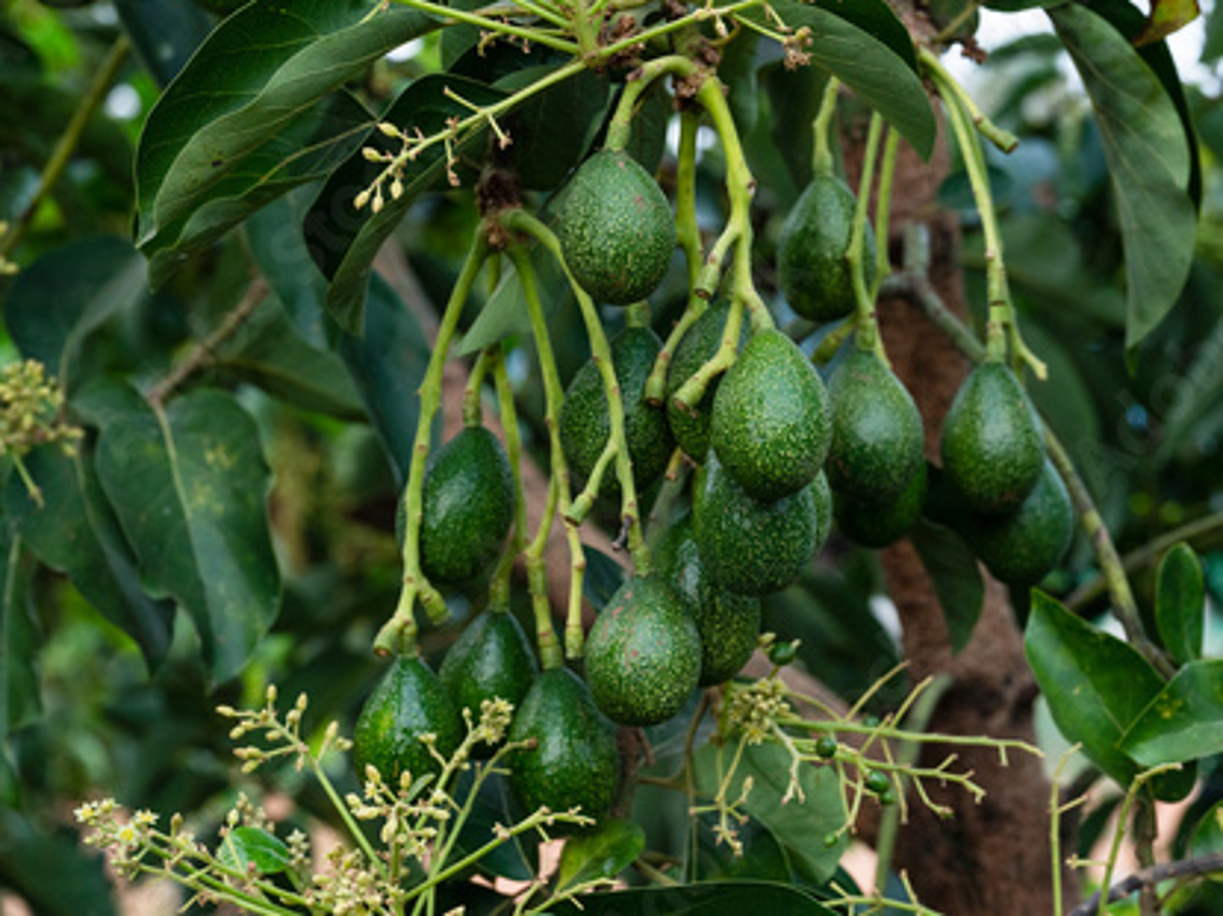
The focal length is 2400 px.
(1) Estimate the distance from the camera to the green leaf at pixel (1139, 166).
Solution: approximately 1.50 m
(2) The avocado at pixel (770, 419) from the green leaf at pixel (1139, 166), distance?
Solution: approximately 0.45 m
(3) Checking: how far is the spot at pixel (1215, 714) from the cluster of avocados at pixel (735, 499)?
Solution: approximately 0.34 m
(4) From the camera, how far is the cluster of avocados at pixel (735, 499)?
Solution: approximately 1.20 m
